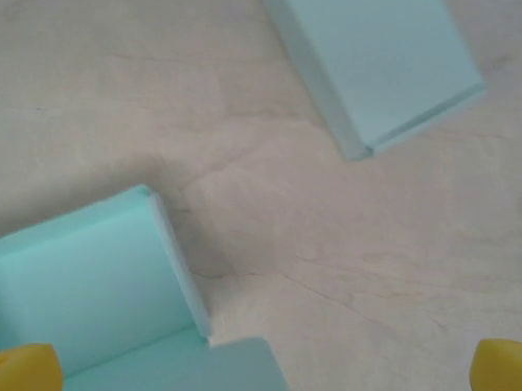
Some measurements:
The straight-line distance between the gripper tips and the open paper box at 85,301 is 239 mm.
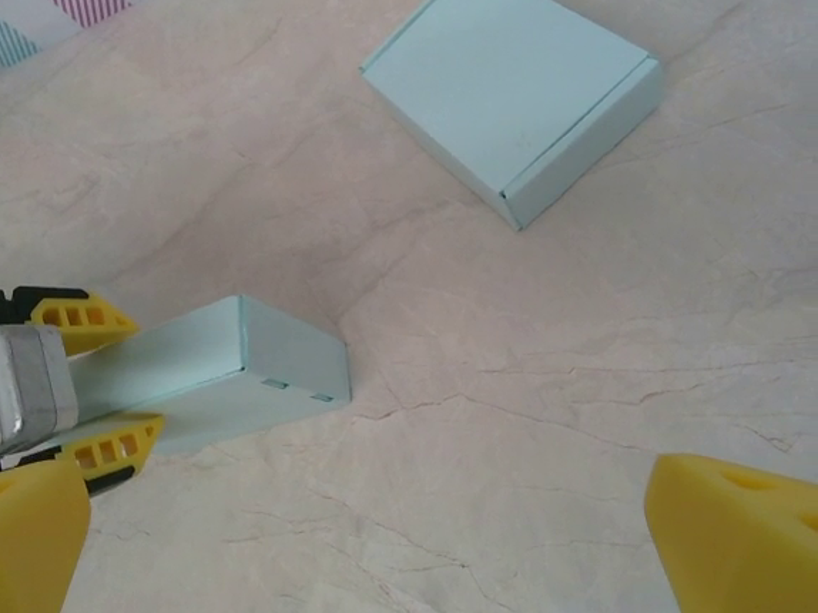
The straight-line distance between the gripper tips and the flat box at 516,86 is 274 mm.
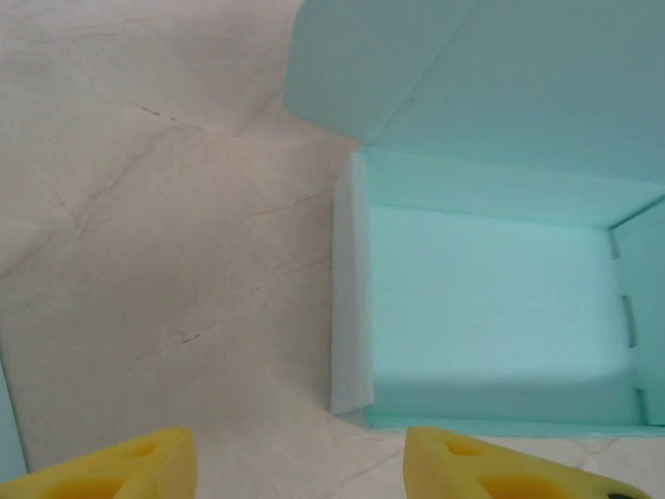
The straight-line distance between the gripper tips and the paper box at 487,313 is 149 mm.
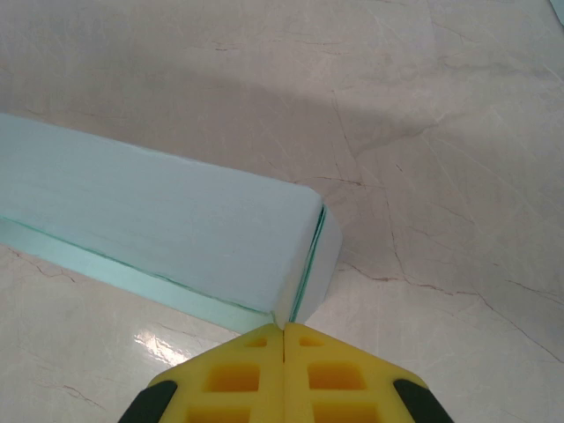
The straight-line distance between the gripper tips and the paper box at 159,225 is 46 mm.
